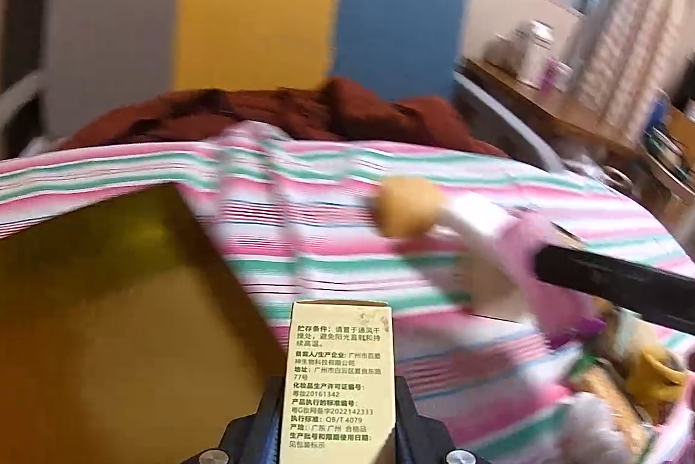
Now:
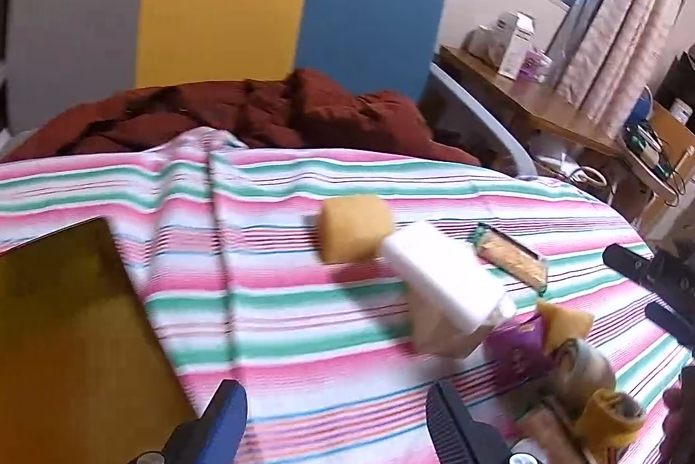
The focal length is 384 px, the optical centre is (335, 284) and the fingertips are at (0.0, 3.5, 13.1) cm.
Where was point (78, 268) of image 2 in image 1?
[142, 233]
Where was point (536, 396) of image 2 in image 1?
[589, 356]
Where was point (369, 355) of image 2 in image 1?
[432, 316]
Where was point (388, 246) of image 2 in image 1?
[447, 212]
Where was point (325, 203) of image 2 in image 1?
[378, 186]
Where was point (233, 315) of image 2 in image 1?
[300, 278]
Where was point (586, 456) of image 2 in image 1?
[639, 411]
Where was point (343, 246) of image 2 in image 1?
[401, 221]
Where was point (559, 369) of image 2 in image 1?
[607, 331]
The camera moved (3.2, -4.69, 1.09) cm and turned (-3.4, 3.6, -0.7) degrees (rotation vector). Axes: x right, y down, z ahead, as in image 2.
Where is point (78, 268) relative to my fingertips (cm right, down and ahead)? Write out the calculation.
Same point in image 1: (142, 233)
Lens distortion: large, but it has little effect on this depth
With the camera's turn undone = (142, 233) rotated by (3.4, -3.6, 0.7) degrees = (109, 205)
Disparity in y = 205 - 268 = -63 px
Pixels from centre = 205 - 284 = -79 px
Depth = (focal length · move down - pixels from centre · move ahead) / disparity = (384 · (-4.69) - (-79) · 1.09) / (-63) = (-1800.96 - (-86.11)) / (-63) = -1714.85 / (-63) = 27.2 cm
Right of the camera ≈ -21.8 cm
Down from the camera ≈ -1.4 cm
From the fingertips = (right, down, depth) - fingertips = (-21.8, -1.4, 27.2) - (0.0, 3.5, 13.1) = (-21.8, -4.9, 14.1) cm
Between the fingers? no
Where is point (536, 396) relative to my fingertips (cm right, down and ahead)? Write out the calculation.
Same point in image 1: (589, 356)
Lens distortion: large, but it has little effect on this depth
With the camera's turn undone = (589, 356) rotated by (3.4, -3.6, 0.7) degrees = (553, 333)
Disparity in y = 333 - 396 = -63 px
Pixels from centre = 333 - 284 = 49 px
Depth = (focal length · move down - pixels from centre · move ahead) / disparity = (384 · (-4.69) - 49 · 1.09) / (-63) = (-1800.96 - 53.41) / (-63) = -1854.37 / (-63) = 29.4 cm
Right of the camera ≈ 17.7 cm
Down from the camera ≈ 9.8 cm
From the fingertips = (right, down, depth) - fingertips = (17.7, 9.8, 29.4) - (0.0, 3.5, 13.1) = (17.7, 6.3, 16.3) cm
Between the fingers? no
